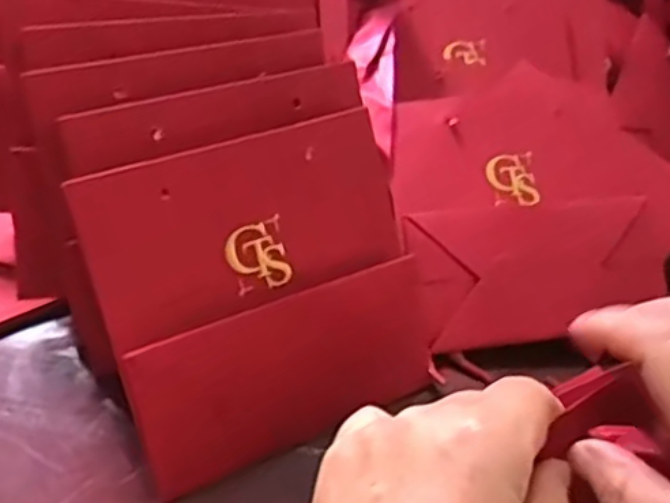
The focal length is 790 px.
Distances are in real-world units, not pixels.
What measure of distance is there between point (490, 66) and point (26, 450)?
34.7 centimetres

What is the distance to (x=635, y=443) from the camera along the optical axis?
290 millimetres

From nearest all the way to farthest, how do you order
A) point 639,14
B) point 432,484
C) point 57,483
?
point 432,484, point 57,483, point 639,14

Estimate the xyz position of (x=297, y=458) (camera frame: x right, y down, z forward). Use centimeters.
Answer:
(-1.7, 9.2, 35.2)

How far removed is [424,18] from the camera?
0.517 m

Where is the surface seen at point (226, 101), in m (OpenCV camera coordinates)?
(-0.049, -0.068, 0.358)

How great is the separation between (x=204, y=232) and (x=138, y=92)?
0.227 ft

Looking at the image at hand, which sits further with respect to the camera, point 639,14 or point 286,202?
point 639,14

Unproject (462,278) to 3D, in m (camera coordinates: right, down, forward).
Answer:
(0.066, 0.014, 0.406)

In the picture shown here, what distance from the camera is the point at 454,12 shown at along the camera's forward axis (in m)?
0.521

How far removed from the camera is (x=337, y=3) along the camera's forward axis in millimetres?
467

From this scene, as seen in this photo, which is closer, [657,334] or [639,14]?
[657,334]

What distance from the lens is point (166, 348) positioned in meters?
0.328

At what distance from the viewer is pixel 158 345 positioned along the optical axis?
32.6 cm

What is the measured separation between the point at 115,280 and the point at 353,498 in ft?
0.435

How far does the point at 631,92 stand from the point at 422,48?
143 millimetres

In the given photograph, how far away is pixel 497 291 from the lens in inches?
16.07

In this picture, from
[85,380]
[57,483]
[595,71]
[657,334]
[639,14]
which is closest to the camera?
[657,334]

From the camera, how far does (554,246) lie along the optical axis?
424mm

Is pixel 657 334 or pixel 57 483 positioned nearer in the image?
pixel 657 334

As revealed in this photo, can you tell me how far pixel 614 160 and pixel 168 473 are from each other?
30.2cm

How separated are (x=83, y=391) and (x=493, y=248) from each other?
0.216m

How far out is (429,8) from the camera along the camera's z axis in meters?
0.522
